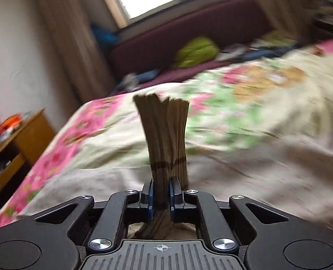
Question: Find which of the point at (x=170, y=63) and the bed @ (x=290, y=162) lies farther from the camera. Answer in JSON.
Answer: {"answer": "point at (x=170, y=63)"}

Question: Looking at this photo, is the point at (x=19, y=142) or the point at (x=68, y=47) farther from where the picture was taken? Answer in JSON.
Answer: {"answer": "point at (x=68, y=47)"}

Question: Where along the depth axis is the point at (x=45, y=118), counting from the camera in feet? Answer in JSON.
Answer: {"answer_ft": 4.6}

